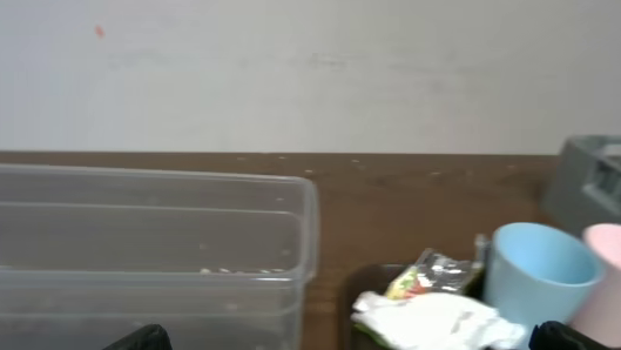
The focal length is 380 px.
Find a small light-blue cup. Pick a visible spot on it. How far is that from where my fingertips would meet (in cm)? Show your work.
Where the fingertips would meet: at (349, 343), depth ≈ 9.5 cm
Small light-blue cup: at (518, 291), depth ≈ 27.3 cm
Forward = object depth − fingertip depth = 27.3 − 9.5 = 17.8 cm
Right of the fingertips ≈ 12.0 cm
Down from the fingertips ≈ 2.6 cm
Distance = √(forward² + right² + down²) = √(17.8² + 12.0² + 2.6²) = 21.6 cm
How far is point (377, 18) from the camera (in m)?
0.536
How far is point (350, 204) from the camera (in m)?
0.493
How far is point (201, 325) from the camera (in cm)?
23.6
